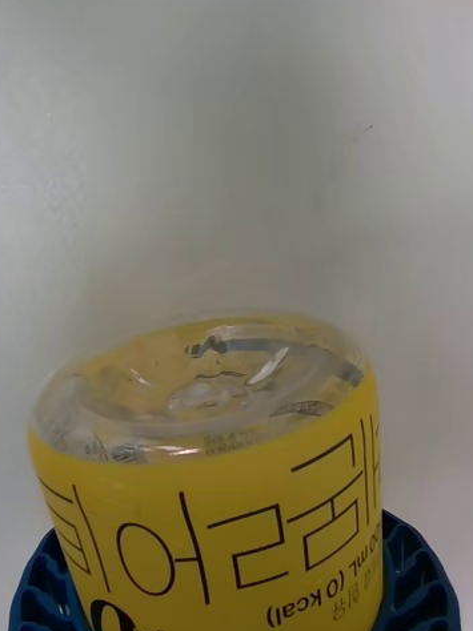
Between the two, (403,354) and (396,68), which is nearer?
(396,68)

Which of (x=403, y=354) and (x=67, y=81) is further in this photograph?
(x=403, y=354)

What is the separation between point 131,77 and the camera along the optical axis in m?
0.134

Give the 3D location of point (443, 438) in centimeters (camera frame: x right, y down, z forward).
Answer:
(7.4, 4.4, 18.3)

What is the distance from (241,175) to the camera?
0.146 meters

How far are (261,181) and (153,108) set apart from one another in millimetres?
34

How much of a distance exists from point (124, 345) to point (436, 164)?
106 millimetres

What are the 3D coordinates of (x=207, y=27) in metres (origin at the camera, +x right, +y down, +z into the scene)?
(-0.007, -0.072, 0.135)

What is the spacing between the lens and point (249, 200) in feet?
0.485

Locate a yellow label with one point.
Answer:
[216,547]

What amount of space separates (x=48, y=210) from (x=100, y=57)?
0.130 ft

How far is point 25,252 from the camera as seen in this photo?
0.452 ft

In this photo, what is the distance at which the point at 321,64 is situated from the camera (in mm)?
144

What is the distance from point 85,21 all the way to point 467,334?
0.145 metres

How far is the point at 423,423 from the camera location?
0.180 metres

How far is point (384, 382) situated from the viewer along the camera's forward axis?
172mm

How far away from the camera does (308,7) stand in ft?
0.458
